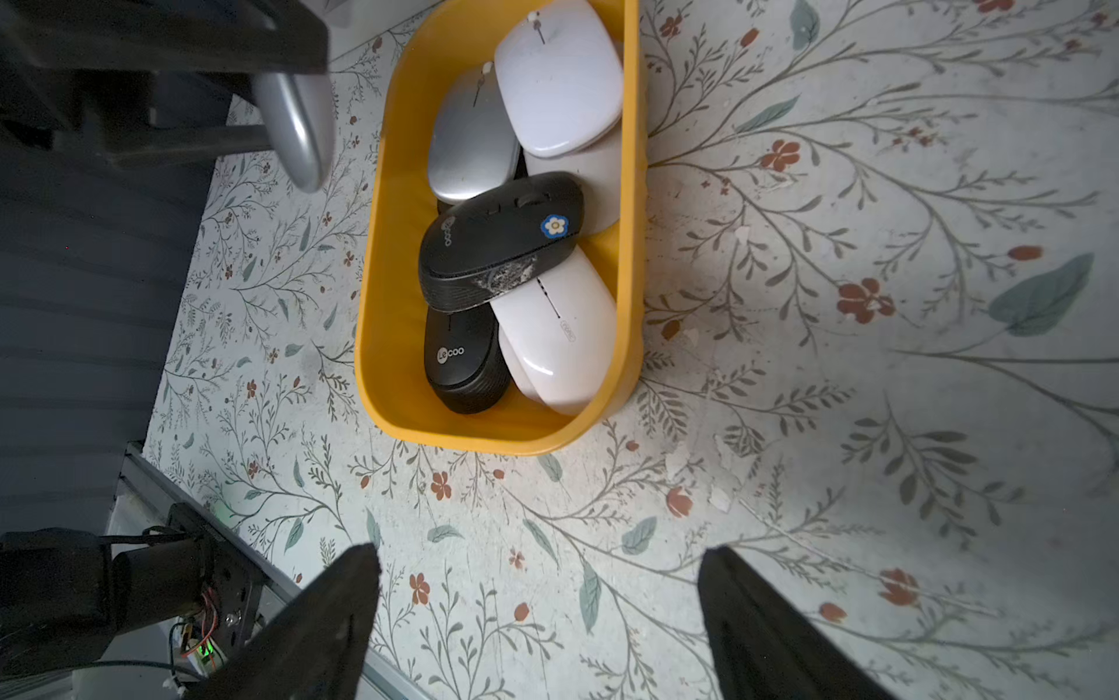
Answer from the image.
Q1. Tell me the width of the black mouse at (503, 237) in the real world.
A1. about 5cm

